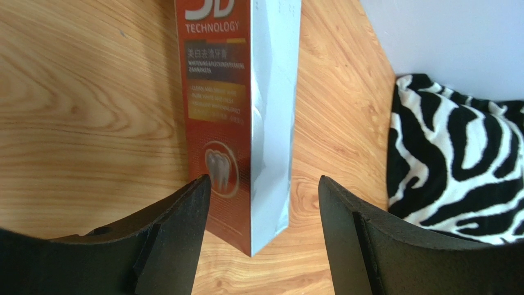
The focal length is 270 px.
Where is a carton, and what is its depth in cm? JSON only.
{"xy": [239, 34], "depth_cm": 12.5}
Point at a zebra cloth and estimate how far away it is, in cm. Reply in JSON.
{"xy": [455, 146], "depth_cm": 56.7}
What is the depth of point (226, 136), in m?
0.145
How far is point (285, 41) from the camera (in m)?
0.146
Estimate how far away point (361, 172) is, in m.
0.467
